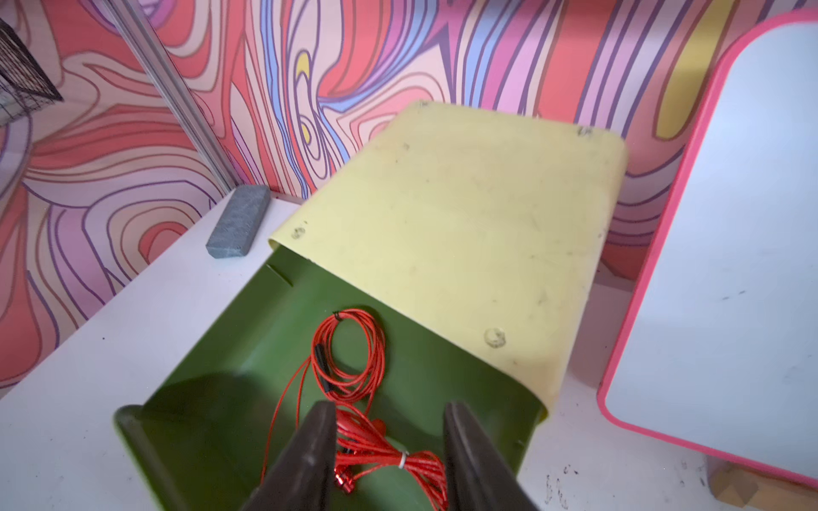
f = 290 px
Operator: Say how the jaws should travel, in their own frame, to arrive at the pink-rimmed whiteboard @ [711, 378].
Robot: 23.6 cm to the right; 8.4 cm down; 9.2 cm forward
